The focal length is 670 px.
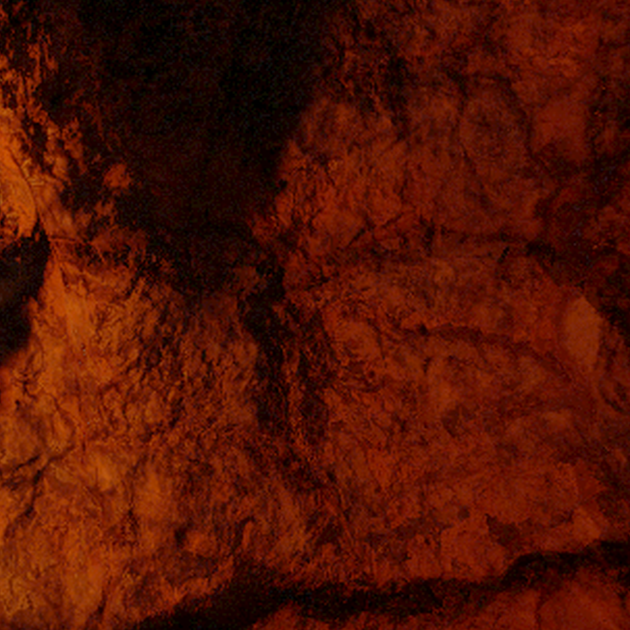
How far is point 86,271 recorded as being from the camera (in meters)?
1.92

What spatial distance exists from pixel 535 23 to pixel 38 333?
5.93 ft

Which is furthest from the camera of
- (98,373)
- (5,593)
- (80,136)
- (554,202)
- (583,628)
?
(5,593)

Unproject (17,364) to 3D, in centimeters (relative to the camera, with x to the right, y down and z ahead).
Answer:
(-102, 17, 226)

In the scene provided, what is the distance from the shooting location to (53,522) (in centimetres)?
216

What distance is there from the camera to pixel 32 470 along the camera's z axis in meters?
2.21

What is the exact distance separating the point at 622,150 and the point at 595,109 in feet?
0.46

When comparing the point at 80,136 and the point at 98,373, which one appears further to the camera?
the point at 98,373

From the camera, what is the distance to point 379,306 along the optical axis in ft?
6.16

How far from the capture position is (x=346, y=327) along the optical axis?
1.91m

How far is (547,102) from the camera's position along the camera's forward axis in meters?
1.74

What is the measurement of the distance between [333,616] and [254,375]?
2.29 feet

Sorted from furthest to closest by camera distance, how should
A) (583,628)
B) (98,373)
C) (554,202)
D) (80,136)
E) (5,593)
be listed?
(5,593)
(98,373)
(80,136)
(554,202)
(583,628)

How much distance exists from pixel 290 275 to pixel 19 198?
954 mm

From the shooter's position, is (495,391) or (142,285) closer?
(495,391)

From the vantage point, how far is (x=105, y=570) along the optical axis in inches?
77.9

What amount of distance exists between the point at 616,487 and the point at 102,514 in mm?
1444

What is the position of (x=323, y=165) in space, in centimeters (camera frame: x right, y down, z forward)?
(2, -44, 197)

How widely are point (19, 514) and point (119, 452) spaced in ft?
1.68

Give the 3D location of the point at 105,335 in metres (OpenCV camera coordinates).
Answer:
(-0.61, 0.06, 1.93)

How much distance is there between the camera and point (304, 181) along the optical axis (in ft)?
6.51

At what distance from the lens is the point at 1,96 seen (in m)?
1.80
